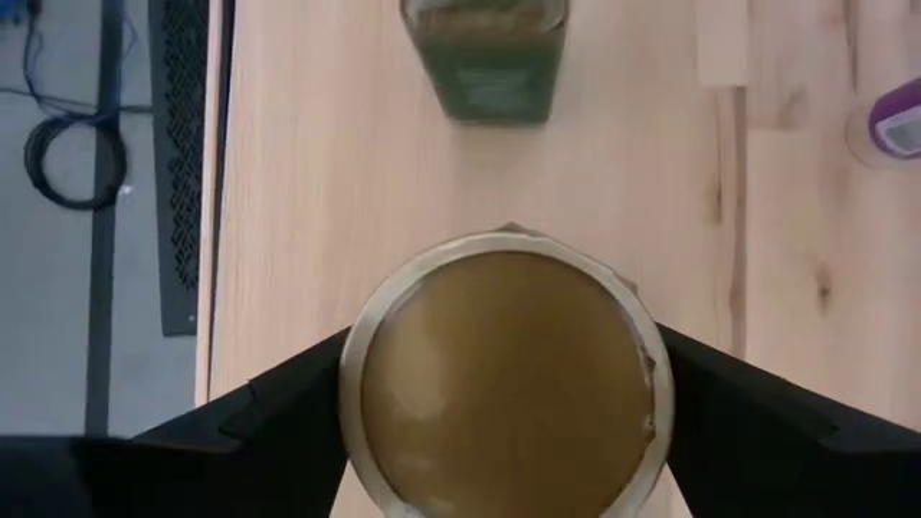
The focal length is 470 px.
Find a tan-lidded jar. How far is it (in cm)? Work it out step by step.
Location: (507, 400)
Edge pixels: (340, 373), (669, 373)
Span in the image = 669 - 340 = 329 px
Real span: about 6.0 cm
Depth = focal length * real span / span in the image = 470 * 6.0 / 329 = 8.6 cm
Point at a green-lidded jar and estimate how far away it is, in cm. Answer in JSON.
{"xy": [487, 42], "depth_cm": 11.9}
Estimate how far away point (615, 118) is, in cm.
18.6
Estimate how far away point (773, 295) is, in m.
0.315
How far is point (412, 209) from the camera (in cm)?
19.5
